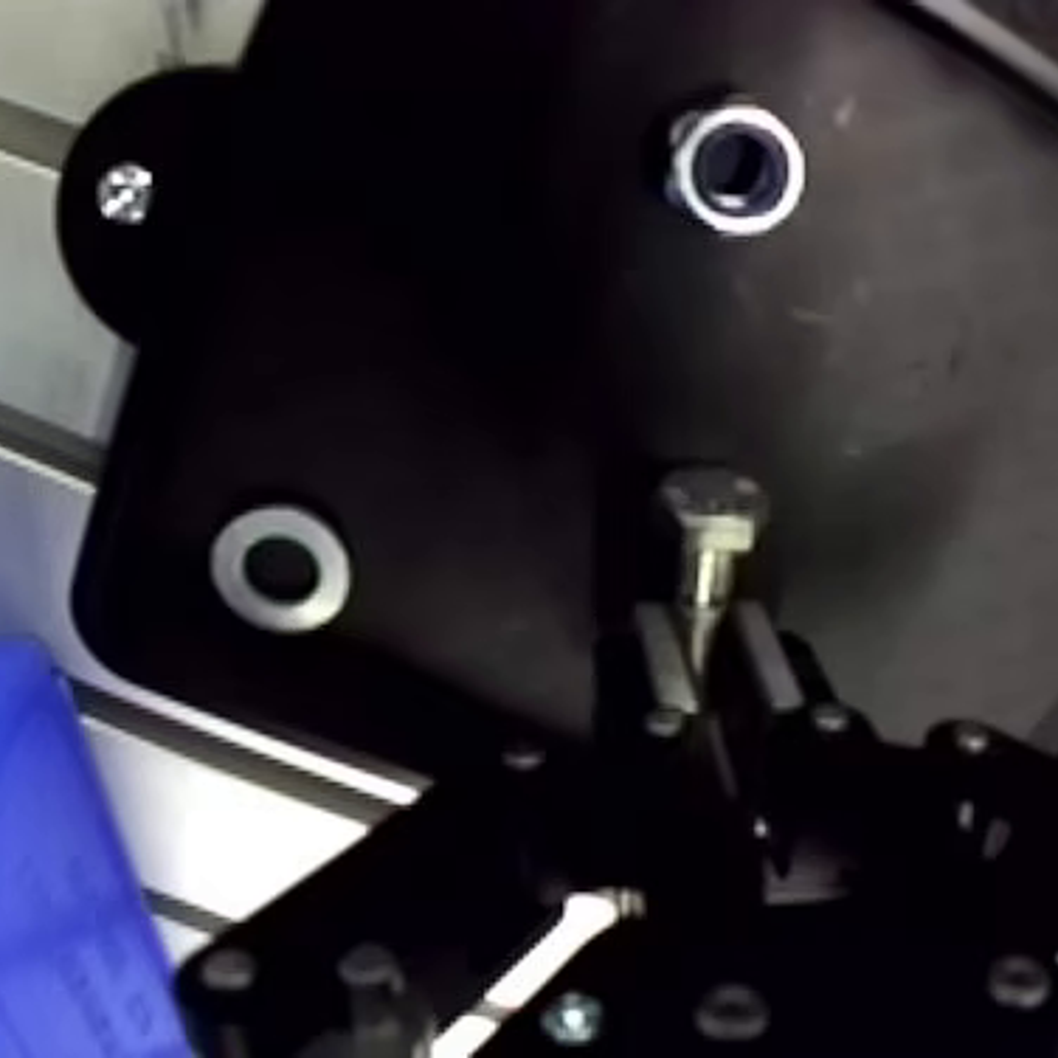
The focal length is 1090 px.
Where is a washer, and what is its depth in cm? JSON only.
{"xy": [265, 524], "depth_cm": 17.2}
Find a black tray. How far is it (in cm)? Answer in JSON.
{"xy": [1042, 392], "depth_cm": 16.3}
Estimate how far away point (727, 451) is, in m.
0.169
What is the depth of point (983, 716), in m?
0.193
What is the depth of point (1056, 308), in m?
0.156
